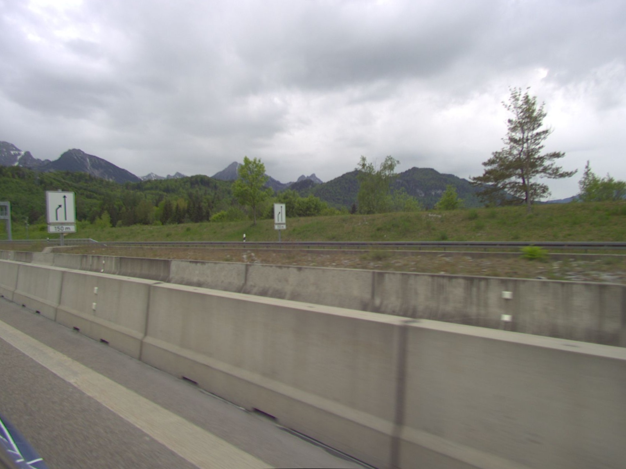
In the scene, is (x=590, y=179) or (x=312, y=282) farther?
(x=590, y=179)

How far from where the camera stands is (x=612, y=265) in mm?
5568

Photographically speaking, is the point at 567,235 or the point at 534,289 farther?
the point at 567,235

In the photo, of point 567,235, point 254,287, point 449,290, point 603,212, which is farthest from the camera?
point 603,212

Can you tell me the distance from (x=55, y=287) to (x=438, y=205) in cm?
3017

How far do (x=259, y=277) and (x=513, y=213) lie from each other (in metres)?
21.7

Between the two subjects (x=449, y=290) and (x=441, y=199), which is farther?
(x=441, y=199)

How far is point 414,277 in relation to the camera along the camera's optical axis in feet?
21.1

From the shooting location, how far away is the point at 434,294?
20.2 feet

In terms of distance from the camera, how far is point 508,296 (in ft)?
17.9

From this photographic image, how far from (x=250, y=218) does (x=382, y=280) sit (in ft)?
146

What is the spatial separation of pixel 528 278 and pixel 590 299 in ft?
2.36

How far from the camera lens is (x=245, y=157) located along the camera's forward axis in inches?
1611

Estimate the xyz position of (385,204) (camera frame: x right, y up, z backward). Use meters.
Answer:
(6.83, 2.75, -36.95)

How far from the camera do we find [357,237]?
1163 inches

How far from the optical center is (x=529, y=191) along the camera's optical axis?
2883 centimetres

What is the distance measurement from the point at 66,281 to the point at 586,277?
27.2ft

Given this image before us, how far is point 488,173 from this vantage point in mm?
31952

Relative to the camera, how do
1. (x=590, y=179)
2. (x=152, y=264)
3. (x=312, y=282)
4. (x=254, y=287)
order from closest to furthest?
(x=312, y=282) < (x=254, y=287) < (x=152, y=264) < (x=590, y=179)

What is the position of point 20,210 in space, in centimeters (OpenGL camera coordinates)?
(-1424, 116, -1902)

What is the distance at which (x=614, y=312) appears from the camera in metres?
4.66

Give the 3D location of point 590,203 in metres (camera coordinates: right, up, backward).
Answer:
(17.01, 1.88, -23.92)

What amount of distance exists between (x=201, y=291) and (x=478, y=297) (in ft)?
22.6
